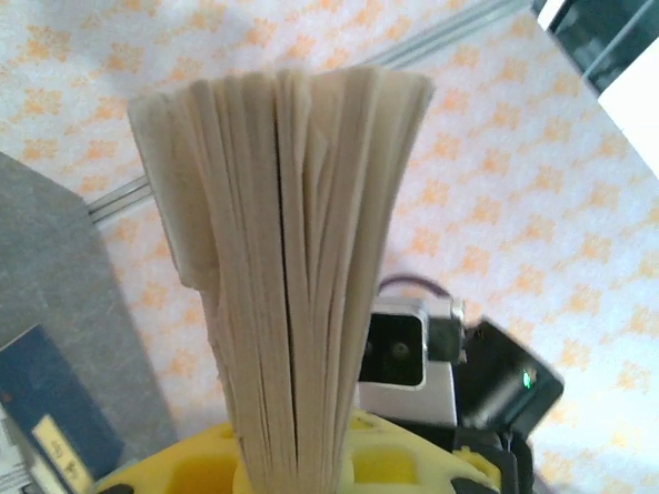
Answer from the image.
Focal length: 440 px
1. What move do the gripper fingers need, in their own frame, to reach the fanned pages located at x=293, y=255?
left by 0.1 in; up by 2.0 in; back by 0.8 in
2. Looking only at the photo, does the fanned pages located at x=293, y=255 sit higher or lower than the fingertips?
higher
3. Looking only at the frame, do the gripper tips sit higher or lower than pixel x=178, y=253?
lower
